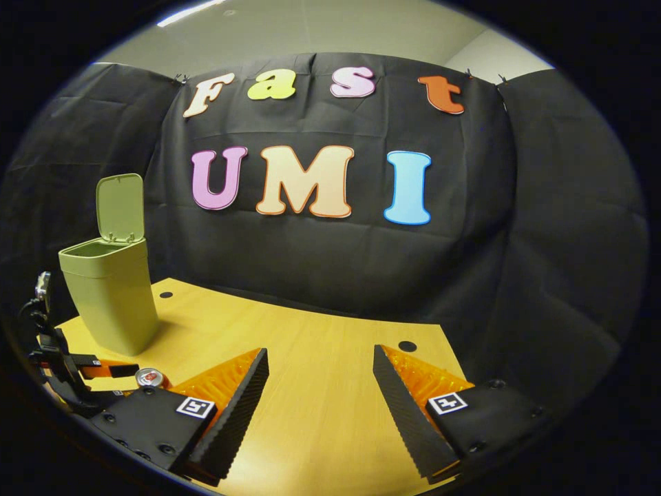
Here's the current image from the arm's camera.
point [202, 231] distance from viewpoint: 86 cm
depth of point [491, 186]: 67 cm
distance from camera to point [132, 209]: 39 cm
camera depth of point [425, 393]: 8 cm
